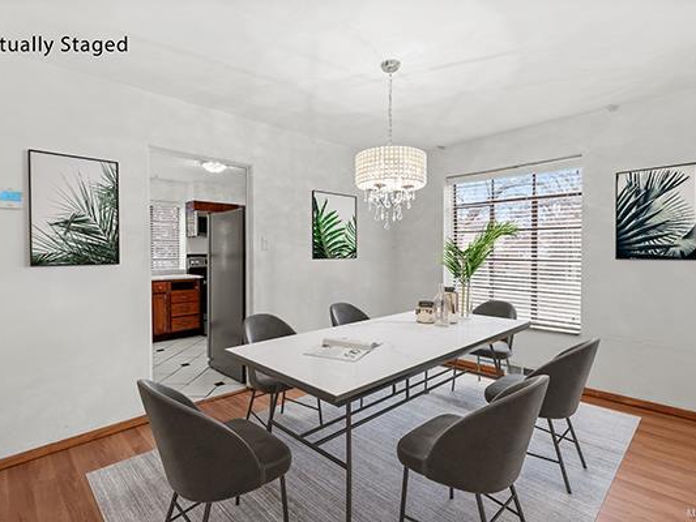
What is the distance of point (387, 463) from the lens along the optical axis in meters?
2.41

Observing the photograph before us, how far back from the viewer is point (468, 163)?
14.3ft

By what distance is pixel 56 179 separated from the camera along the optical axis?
2.46 meters

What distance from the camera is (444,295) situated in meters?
2.88

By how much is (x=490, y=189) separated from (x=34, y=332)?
426 centimetres

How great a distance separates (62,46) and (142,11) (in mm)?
739

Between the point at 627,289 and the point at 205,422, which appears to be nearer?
the point at 205,422

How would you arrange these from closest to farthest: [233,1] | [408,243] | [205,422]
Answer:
[205,422]
[233,1]
[408,243]

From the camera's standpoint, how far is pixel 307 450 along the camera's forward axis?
2529 mm

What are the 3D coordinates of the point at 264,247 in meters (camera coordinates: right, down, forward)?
(-0.82, -0.13, 3.68)

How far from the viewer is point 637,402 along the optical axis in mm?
3313

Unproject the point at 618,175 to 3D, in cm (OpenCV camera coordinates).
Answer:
(233, -74, 338)

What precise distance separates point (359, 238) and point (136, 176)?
2.57 m

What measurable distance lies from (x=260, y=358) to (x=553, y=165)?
11.1 ft

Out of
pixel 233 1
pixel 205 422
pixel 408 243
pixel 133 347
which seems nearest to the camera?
pixel 205 422

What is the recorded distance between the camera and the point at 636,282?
331cm

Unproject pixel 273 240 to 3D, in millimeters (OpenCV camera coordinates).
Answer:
(-744, -202, 3752)

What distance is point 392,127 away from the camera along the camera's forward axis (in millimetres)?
3851

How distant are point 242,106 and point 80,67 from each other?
115 centimetres

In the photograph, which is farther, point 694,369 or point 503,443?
point 694,369

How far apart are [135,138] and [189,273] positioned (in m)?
3.89

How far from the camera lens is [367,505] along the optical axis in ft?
6.61

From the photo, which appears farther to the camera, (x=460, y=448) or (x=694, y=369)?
(x=694, y=369)
